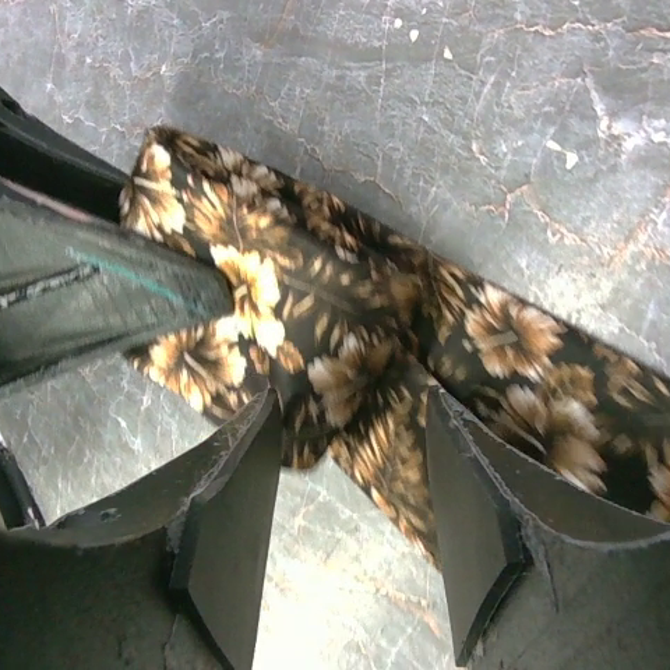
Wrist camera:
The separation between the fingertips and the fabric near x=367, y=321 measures two centimetres.
